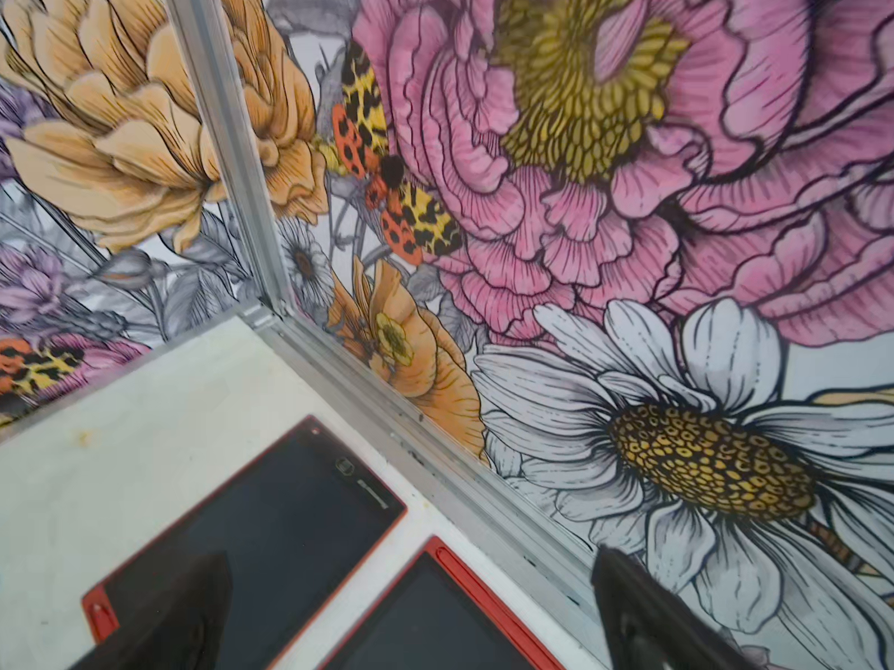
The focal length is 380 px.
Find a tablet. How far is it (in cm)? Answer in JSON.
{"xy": [304, 511], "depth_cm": 35.2}
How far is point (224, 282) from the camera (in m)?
0.544
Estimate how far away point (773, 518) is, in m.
0.223
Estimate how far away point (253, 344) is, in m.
0.487
